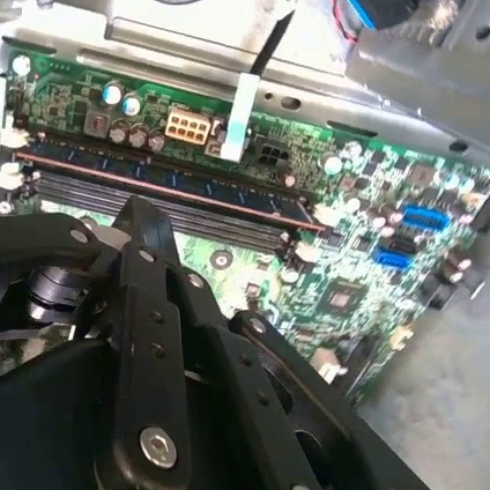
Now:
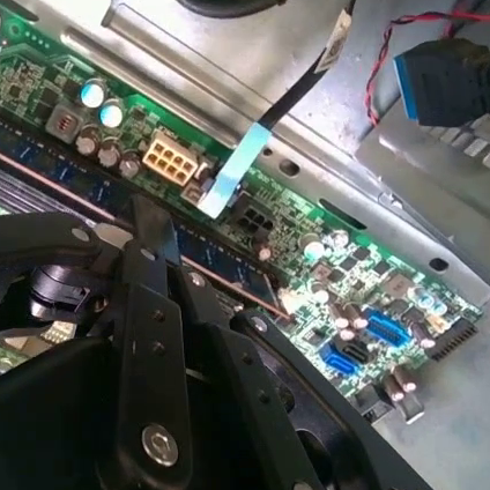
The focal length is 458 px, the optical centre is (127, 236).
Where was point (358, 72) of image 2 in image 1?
[325, 4]
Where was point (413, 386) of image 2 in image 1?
[468, 262]
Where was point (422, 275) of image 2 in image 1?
[442, 160]
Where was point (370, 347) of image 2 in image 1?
[417, 239]
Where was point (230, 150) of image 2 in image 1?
[232, 104]
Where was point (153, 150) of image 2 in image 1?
[171, 123]
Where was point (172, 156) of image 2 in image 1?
[188, 123]
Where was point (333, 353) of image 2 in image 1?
[382, 252]
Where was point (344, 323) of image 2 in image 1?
[381, 221]
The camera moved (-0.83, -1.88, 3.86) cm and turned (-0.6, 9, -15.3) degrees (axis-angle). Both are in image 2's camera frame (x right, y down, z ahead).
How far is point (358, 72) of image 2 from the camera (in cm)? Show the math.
In image 1: (325, 4)
Lens distortion: small
With the camera's turn undone = (325, 4) rotated by (0.6, -9, 15.3) degrees = (296, 60)
Shift in x = 296 - 358 = -62 px
Pixels from centre = 296 - 127 = 169 px
Depth = (focal length * move right - pixels from centre * move ahead) / shift = (458 * (-0.83) - 169 * 3.86) / (-62) = (-380.14 - 652.34) / (-62) = -1032.48 / (-62) = 16.7 cm
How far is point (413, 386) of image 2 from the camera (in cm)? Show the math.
In image 1: (468, 262)
Lens distortion: small
With the camera's turn undone = (468, 262) rotated by (0.6, -9, 15.3) degrees = (352, 327)
Shift in x = 352 - 413 = -61 px
Pixels from centre = 352 - 127 = 225 px
Depth = (focal length * move right - pixels from centre * move ahead) / shift = (458 * (-0.83) - 225 * 3.86) / (-61) = (-380.14 - 868.5) / (-61) = -1248.64 / (-61) = 20.5 cm
